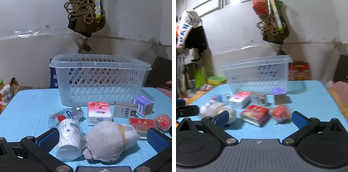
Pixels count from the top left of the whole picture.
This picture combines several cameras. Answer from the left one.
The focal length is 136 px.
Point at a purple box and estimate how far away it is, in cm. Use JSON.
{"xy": [142, 105], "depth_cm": 34.9}
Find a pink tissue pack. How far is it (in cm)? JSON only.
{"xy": [99, 112], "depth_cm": 30.7}
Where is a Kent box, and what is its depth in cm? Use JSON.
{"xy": [124, 112], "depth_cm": 33.7}
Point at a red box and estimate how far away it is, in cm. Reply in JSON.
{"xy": [142, 123], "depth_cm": 28.1}
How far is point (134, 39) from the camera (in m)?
1.294
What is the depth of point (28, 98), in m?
0.403
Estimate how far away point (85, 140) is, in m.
0.218
